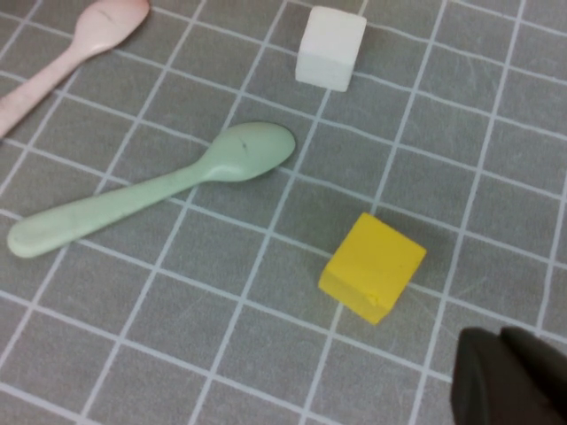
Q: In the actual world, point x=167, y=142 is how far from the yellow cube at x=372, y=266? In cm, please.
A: Roughly 14.1 cm in a straight line.
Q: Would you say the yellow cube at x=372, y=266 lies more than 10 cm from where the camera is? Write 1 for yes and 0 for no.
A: 1
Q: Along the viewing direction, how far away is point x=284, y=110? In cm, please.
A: I'd say 32.0 cm.
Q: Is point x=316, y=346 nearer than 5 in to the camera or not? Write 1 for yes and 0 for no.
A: 0
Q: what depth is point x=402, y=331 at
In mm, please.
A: Around 273 mm.
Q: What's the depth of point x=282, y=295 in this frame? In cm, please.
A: Around 27.7 cm.
